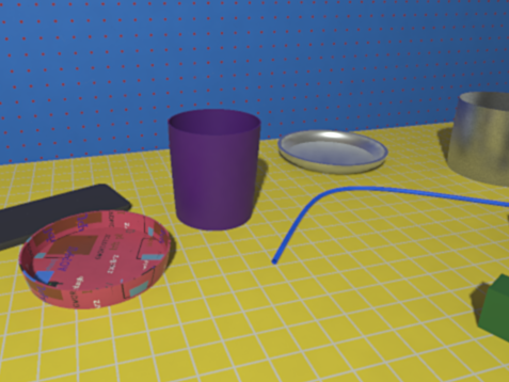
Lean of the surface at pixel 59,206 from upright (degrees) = 90
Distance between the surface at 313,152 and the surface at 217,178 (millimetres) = 279
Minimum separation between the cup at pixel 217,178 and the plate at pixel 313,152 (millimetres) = 118
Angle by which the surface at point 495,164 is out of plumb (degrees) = 3
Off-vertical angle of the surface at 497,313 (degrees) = 0
